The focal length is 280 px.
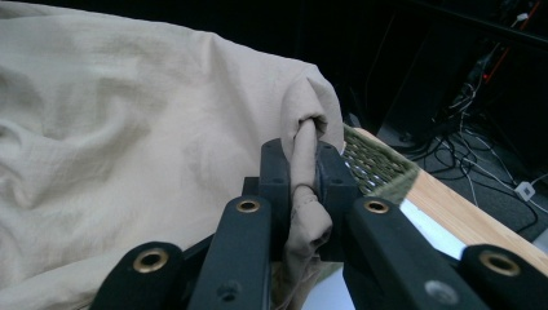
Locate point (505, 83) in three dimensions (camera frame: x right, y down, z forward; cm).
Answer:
(123.4, -38.0, 148.0)

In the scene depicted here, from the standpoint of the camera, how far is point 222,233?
0.205 ft

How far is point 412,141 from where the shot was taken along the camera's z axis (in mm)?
1514

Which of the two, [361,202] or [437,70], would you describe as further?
[437,70]

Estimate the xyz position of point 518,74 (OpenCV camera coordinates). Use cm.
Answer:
(123.9, -40.6, 140.8)

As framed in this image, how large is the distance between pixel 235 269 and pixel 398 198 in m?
0.262

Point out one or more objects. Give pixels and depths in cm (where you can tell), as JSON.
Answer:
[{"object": "trousers", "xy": [131, 147]}, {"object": "bench", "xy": [467, 220], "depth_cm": 39.2}]

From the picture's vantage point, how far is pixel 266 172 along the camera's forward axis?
0.285ft

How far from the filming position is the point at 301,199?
0.264ft

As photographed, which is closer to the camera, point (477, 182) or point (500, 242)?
point (500, 242)

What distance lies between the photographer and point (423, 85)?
127.9cm

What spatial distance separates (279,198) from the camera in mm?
80

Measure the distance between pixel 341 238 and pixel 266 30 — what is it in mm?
1163

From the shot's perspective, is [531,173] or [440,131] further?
[440,131]

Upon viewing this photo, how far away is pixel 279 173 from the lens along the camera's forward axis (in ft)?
0.280

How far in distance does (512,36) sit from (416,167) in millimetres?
867

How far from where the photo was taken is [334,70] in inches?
54.08
